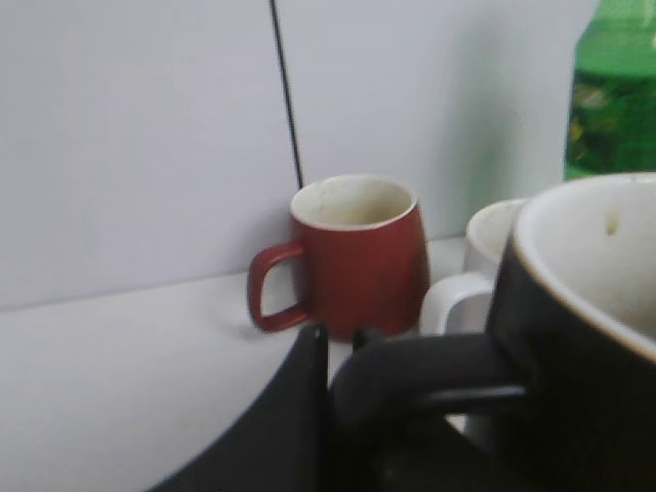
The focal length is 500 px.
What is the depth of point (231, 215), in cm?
37.8
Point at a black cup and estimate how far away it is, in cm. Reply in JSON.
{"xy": [584, 339], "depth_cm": 6.4}
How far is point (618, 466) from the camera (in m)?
0.06
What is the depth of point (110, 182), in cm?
35.1
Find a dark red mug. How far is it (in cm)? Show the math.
Location: (354, 255)
Opposite edges: (253, 258), (427, 258)
Apparent size = 427 - 253 = 174 px
True size: about 10.6 cm
Depth = focal length * true size / apparent size = 500 * 10.6 / 174 = 30.5 cm
